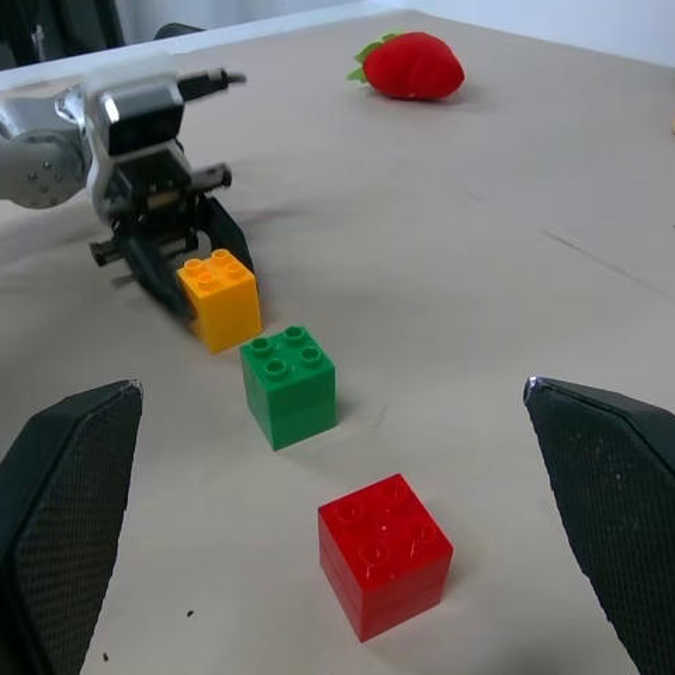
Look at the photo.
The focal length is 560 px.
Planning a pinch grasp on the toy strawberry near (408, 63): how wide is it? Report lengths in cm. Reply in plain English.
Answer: The toy strawberry near (408, 63) measures 6.0 cm across.
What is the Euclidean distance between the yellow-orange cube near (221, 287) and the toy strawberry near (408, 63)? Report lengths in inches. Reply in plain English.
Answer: distance from the yellow-orange cube near (221, 287) to the toy strawberry near (408, 63) is roughly 14.9 in
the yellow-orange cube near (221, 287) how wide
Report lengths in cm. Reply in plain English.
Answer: The true width of the yellow-orange cube near (221, 287) is 3.1 cm.
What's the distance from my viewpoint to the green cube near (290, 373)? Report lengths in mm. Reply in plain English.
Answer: Looking through the camera, the green cube near (290, 373) is about 218 mm away.
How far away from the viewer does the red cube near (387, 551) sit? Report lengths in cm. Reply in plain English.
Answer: The range from the camera to the red cube near (387, 551) is 15.7 cm.
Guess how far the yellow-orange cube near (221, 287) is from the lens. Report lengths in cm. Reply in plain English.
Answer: The depth of the yellow-orange cube near (221, 287) is 26.6 cm.
